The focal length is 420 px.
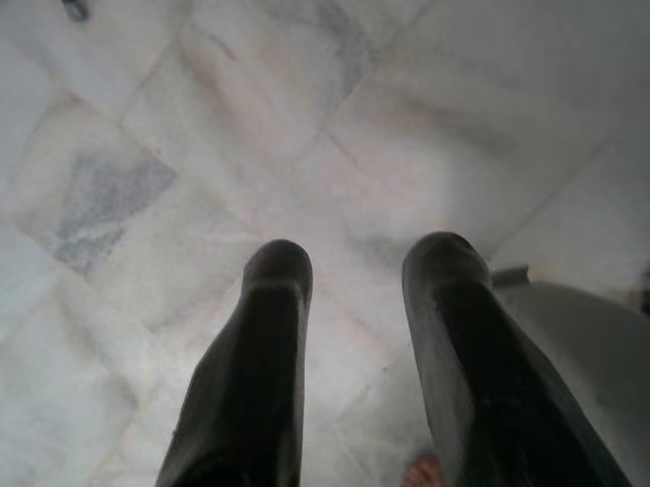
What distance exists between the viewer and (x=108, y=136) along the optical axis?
64.7 cm

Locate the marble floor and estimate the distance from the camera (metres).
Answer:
[153, 122], 0.636 metres

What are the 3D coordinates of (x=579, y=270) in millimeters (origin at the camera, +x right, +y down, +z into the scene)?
(350, 42, 578)

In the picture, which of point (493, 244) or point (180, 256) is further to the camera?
point (180, 256)

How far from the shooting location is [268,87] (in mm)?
610

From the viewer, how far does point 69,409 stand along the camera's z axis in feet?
2.279

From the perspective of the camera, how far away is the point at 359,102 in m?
0.596

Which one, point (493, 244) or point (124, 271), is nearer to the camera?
point (493, 244)

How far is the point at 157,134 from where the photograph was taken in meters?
0.637

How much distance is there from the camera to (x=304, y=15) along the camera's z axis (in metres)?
0.597

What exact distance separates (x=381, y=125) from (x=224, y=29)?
0.272 metres

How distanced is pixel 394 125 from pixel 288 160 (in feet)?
0.528

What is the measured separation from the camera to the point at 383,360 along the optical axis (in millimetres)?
620

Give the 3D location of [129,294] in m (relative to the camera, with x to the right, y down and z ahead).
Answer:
(-0.321, 0.088, 0.665)

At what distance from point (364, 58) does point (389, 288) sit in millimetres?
333

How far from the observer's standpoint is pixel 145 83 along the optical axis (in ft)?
2.075

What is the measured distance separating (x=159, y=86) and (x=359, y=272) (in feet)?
1.354
